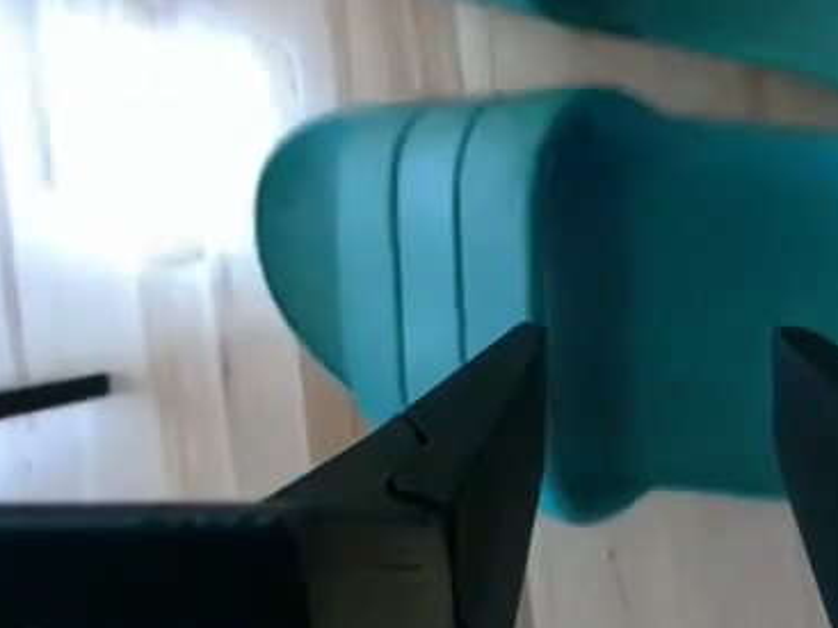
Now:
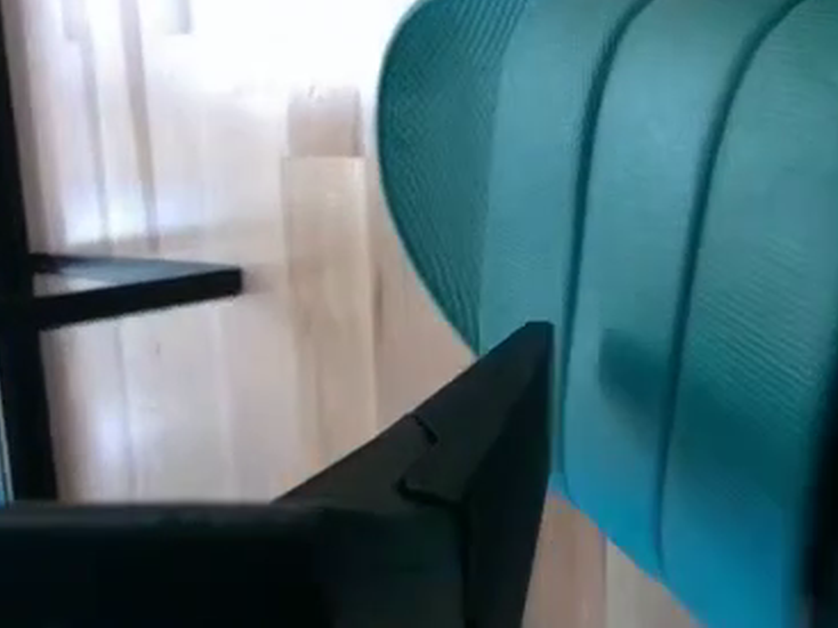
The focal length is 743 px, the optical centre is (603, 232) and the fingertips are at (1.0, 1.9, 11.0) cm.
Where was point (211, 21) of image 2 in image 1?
[73, 176]
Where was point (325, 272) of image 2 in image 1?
[180, 361]
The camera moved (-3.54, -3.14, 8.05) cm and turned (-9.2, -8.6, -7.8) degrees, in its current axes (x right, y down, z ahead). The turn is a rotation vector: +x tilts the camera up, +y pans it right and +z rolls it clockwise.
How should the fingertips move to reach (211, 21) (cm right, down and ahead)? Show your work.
Match in image 1: (73, 176)
Lens distortion: small, but there's too little parallax to triangulate reliably
Estimated depth ≈ 25.4 cm
Right of the camera ≈ -13.6 cm
Down from the camera ≈ -7.3 cm
From the fingertips = (right, down, depth) - fingertips = (-13.6, -7.3, 25.4) - (1.0, 1.9, 11.0) = (-14.6, -9.2, 14.4) cm
Would closing now pinch that exact spot? no
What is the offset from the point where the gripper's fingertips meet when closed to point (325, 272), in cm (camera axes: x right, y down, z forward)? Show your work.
Match in image 1: (180, 361)
Lens distortion: small
Corrected for the turn = (180, 361) rotated by (9.2, 8.6, 7.8) degrees = (315, 189)
Parallax in y = 189 - 272 = -83 px
Pixels from centre = 189 - 232 = -43 px
Depth = (focal length × move down - pixels from centre × move ahead) / parallax = (743 × (-3.14) - (-43) × 8.05) / (-83) = (-2333.02 - (-346.15)) / (-83) = -1986.87 / (-83) = 23.9 cm
Right of the camera = (x - centre x) × depth / focal length = (325 - 603) × 23.9 / 743 = -8.9 cm
Down from the camera = (y - centre y) × depth / focal length = (272 - 232) × 23.9 / 743 = 1.3 cm
From the fingertips = (right, down, depth) - fingertips = (-8.9, 1.3, 23.9) - (1.0, 1.9, 11.0) = (-9.9, -0.6, 12.9) cm
Would closing now pinch that exact spot? no
